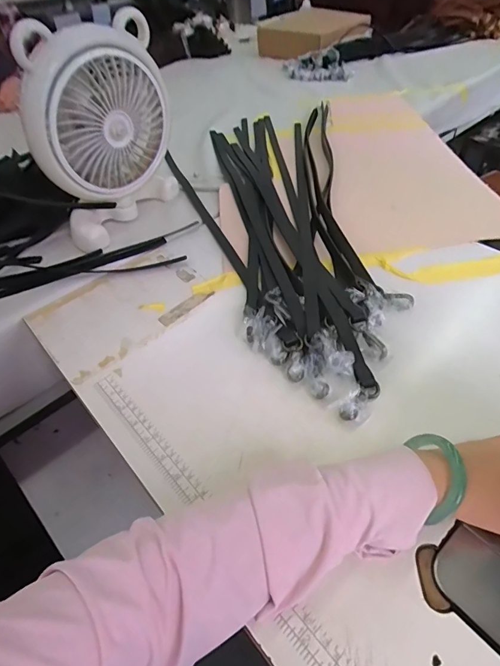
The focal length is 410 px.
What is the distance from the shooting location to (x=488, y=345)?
0.48 meters

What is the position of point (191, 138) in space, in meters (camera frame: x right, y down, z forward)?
(-0.133, -0.442, 0.924)

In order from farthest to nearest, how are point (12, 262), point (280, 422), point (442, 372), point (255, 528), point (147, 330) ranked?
1. point (12, 262)
2. point (147, 330)
3. point (442, 372)
4. point (280, 422)
5. point (255, 528)

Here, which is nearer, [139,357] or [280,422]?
[280,422]

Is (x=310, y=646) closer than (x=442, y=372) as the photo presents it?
Yes

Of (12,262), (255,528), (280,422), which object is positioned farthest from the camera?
(12,262)

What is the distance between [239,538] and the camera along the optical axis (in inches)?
10.41

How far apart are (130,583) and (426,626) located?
0.662 ft

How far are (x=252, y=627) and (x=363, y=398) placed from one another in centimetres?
21.2

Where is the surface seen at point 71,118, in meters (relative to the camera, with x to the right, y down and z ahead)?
(-0.246, -0.296, 0.562)

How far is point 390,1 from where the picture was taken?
1.52 metres

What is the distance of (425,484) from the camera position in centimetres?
29.4

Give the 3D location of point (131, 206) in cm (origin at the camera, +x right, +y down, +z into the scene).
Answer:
(-20.1, -21.5, 68.9)

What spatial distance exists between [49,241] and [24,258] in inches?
2.34

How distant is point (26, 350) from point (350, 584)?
1.559ft

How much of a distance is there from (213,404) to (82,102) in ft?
1.51

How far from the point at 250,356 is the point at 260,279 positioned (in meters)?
0.12

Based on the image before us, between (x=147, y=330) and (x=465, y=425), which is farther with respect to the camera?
(x=147, y=330)

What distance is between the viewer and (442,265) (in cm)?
54.6

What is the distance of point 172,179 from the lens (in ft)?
2.46

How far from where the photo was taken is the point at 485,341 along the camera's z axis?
0.48 meters

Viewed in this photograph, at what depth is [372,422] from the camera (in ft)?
1.27

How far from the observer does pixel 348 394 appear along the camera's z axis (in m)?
0.40
